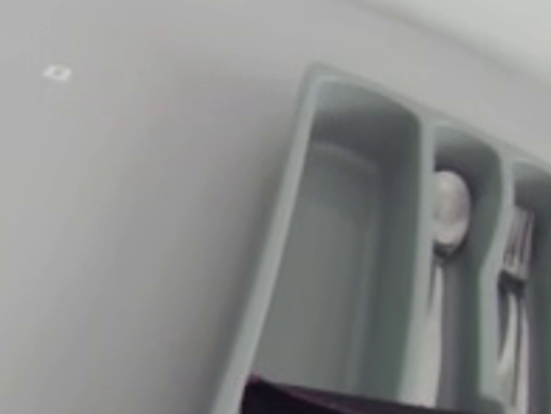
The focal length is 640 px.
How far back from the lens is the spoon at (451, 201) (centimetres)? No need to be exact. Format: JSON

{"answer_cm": 43}

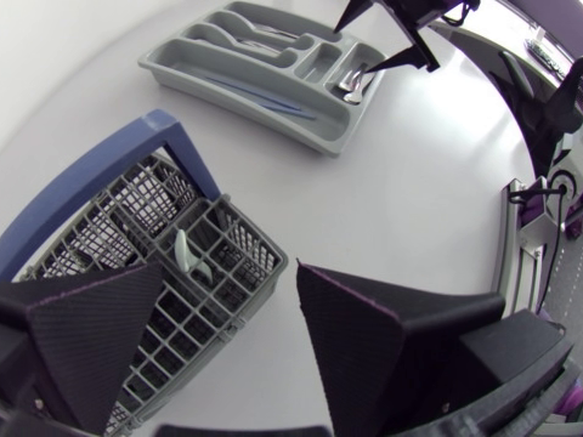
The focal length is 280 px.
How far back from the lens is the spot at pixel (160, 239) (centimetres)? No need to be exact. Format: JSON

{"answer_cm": 17}

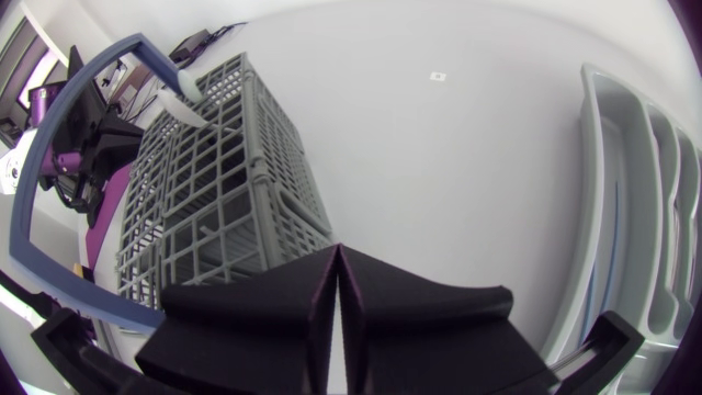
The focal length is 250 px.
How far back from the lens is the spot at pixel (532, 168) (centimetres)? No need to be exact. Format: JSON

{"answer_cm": 17}

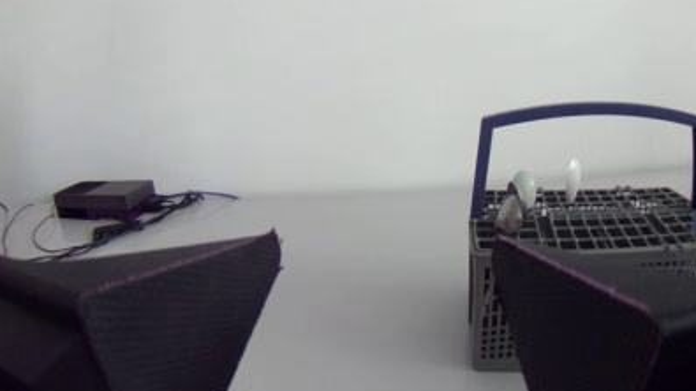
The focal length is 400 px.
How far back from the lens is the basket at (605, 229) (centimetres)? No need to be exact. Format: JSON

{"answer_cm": 27}

